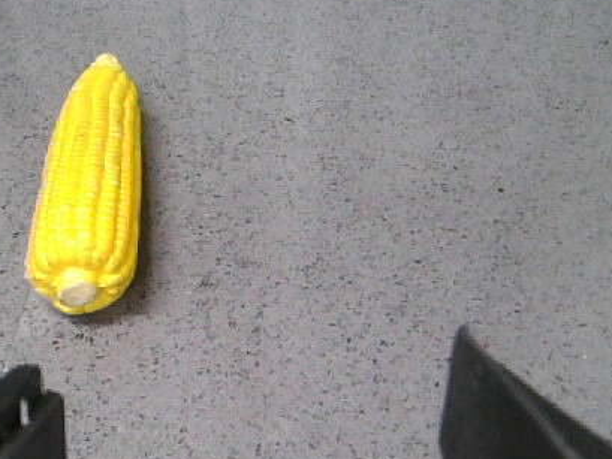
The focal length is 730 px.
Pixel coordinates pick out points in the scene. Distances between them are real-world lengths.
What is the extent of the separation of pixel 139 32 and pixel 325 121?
0.16m

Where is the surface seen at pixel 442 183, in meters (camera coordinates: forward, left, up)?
(0.411, -0.074, 0.025)

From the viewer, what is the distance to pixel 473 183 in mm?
412

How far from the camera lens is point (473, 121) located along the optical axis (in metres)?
0.45

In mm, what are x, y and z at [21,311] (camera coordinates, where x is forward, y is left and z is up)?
(334, 132, -38)

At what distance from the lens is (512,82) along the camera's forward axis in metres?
0.48

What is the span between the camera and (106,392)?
308mm

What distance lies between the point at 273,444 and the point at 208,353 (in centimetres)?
5.1

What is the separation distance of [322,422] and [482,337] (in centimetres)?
8.6

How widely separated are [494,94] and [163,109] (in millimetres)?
205

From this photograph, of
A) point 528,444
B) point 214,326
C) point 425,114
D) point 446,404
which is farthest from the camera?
point 425,114

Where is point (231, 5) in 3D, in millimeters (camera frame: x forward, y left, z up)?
(533, 55, 164)

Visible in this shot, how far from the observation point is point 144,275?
353mm

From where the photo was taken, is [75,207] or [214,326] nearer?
[75,207]

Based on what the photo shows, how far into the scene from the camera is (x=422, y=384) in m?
0.32

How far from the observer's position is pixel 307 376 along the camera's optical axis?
32.0cm

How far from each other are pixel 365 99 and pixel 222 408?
0.23 meters

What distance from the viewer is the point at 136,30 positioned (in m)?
0.50

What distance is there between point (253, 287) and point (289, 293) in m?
0.02

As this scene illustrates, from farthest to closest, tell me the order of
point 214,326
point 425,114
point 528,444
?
point 425,114 → point 214,326 → point 528,444

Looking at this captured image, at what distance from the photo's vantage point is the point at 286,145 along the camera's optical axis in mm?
426

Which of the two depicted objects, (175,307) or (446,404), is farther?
(175,307)

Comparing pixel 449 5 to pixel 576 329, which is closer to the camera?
pixel 576 329
